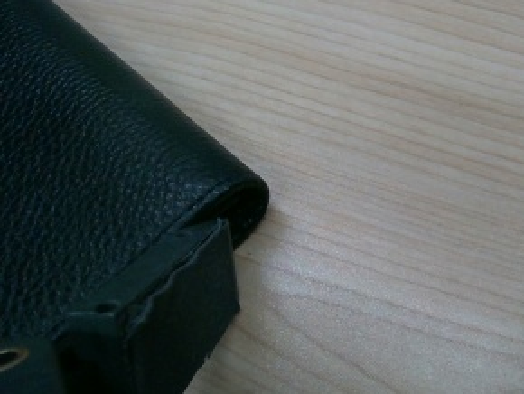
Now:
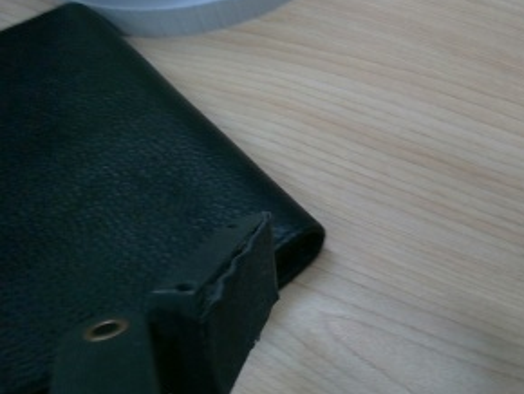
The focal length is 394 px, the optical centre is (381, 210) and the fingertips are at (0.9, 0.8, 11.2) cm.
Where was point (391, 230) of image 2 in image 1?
[357, 180]
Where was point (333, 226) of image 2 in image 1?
[283, 180]
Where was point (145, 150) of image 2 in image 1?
[16, 94]
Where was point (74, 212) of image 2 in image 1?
out of view
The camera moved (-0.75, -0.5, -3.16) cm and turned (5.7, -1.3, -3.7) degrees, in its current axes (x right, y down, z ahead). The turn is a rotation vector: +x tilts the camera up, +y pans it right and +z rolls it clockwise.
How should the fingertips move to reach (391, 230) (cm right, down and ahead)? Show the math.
Same point in image 1: (357, 180)
Lens distortion: small
With the camera's turn undone = (357, 180) rotated by (-5.7, 1.3, 3.7) degrees = (367, 218)
Disparity in x = 367 - 391 = -24 px
Pixels from centre = 367 - 381 = -14 px
Depth = (focal length · move right - pixels from centre · move ahead) / disparity = (394 · (-0.75) - (-14) · (-3.16)) / (-24) = (-295.5 - 44.24) / (-24) = -339.74 / (-24) = 14.2 cm
Right of the camera = (x - centre x) · depth / focal length = (391 - 381) · 14.2 / 394 = 0.4 cm
Down from the camera = (y - centre y) · depth / focal length = (230 - 210) · 14.2 / 394 = 0.7 cm
Offset = (right, down, depth) - fingertips = (0.4, 0.7, 14.2) - (0.9, 0.8, 11.2) = (-0.5, -0.1, 3.0) cm
Between the fingers? no
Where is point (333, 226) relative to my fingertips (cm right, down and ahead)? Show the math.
Same point in image 1: (283, 180)
Lens distortion: small
With the camera's turn undone = (283, 180) rotated by (-5.7, 1.3, 3.7) degrees = (294, 213)
Disparity in x = 294 - 333 = -39 px
Pixels from centre = 294 - 381 = -87 px
Depth = (focal length · move right - pixels from centre · move ahead) / disparity = (394 · (-0.75) - (-87) · (-3.16)) / (-39) = (-295.5 - 274.92) / (-39) = -570.42 / (-39) = 14.6 cm
Right of the camera = (x - centre x) · depth / focal length = (333 - 381) · 14.6 / 394 = -1.8 cm
Down from the camera = (y - centre y) · depth / focal length = (226 - 210) · 14.6 / 394 = 0.6 cm
Offset = (right, down, depth) - fingertips = (-1.8, 0.6, 14.6) - (0.9, 0.8, 11.2) = (-2.7, -0.2, 3.4) cm
Between the fingers? no
